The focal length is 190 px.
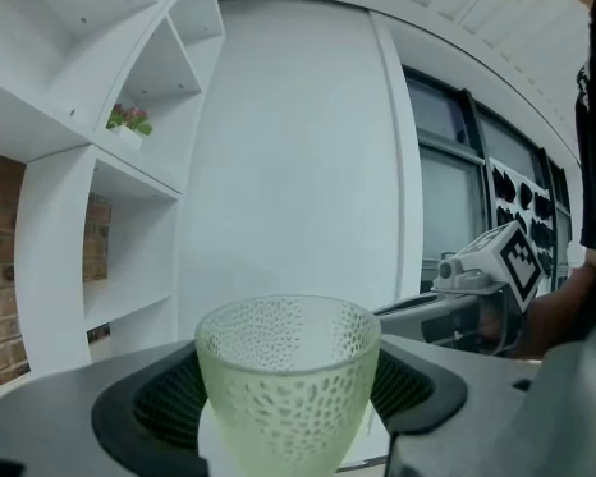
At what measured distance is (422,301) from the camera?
0.632 ft

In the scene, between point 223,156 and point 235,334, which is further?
point 223,156

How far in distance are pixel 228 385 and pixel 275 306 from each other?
0.167 feet

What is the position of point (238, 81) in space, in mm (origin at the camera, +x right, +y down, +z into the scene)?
(-230, -650, 646)

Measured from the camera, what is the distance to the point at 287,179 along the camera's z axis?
0.64 metres

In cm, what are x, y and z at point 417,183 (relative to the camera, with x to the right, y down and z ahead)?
(48.0, -22.2, 70.4)

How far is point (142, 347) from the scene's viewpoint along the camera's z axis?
38.2 centimetres

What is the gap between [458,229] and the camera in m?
1.09

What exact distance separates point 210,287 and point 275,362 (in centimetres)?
57.4

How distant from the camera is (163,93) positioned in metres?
0.41

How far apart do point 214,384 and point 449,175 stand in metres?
1.57

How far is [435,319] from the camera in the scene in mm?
138

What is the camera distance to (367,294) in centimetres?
65.4

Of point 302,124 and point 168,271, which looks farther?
point 302,124

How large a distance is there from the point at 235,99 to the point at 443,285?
33.41 inches

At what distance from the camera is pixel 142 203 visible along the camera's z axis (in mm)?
405

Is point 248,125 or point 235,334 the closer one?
point 235,334

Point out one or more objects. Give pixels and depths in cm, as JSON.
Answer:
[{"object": "dimpled pale-green cup", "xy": [287, 403], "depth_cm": 4.5}]
